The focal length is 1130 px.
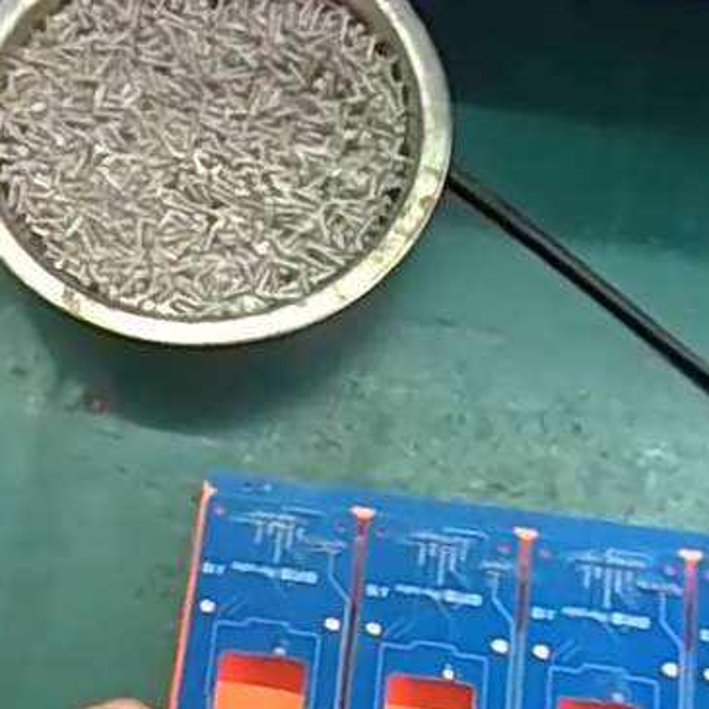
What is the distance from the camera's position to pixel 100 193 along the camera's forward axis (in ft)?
0.996

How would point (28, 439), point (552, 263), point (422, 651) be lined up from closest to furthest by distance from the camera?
point (422, 651) → point (28, 439) → point (552, 263)

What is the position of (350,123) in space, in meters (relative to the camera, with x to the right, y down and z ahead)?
(-0.002, -0.064, 0.322)

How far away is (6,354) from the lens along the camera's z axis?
12.35 inches

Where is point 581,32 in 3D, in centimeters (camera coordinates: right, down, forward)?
(6.8, -9.8, 36.5)

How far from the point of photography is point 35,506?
299 millimetres

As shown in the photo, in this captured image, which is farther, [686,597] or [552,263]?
[552,263]

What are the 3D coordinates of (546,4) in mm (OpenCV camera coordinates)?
(58, -108, 367)

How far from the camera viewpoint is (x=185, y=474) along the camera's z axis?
306mm

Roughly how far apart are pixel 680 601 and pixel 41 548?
165 mm

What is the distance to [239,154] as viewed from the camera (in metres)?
0.317

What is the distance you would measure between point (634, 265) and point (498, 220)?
1.60 inches

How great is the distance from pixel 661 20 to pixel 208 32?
144 millimetres

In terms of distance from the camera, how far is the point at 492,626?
11.06 inches

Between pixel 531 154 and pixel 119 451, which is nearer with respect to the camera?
pixel 119 451

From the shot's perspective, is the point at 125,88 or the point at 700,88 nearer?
the point at 125,88

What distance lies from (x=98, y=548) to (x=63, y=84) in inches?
5.01

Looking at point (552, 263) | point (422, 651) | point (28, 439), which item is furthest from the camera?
point (552, 263)

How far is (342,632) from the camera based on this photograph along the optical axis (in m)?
0.276

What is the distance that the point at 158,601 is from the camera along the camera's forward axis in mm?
293

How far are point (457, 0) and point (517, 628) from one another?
19.3 centimetres

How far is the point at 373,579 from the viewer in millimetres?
282

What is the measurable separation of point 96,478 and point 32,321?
0.051 meters
